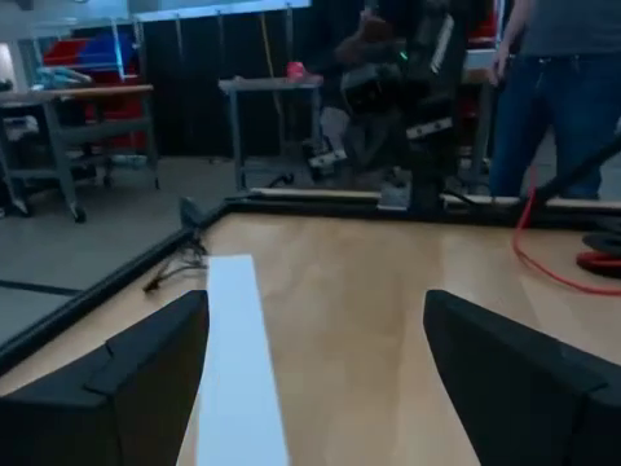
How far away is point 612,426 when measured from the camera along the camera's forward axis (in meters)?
0.057

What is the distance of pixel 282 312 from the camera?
454mm

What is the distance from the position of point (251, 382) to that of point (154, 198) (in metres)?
3.485

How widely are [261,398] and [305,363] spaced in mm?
122

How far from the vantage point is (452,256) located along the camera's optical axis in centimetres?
58.7

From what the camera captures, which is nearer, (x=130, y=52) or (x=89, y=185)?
(x=89, y=185)

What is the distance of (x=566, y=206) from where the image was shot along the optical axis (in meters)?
0.747

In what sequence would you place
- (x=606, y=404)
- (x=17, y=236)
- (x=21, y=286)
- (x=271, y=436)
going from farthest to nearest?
(x=17, y=236)
(x=21, y=286)
(x=271, y=436)
(x=606, y=404)

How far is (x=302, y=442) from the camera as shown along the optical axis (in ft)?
0.948

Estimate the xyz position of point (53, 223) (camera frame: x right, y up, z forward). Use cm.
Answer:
(-189.7, 7.3, 296.7)

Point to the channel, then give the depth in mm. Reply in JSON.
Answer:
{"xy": [237, 350], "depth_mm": 303}

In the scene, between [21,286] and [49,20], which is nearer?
[21,286]

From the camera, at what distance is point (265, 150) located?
3.803m

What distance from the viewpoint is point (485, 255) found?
0.589 m

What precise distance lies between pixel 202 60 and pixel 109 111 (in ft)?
4.254

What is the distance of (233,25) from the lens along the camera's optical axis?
4336mm

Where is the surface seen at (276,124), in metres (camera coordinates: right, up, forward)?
(-0.311, 0.961, 3.724)

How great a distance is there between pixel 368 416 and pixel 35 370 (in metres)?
0.296
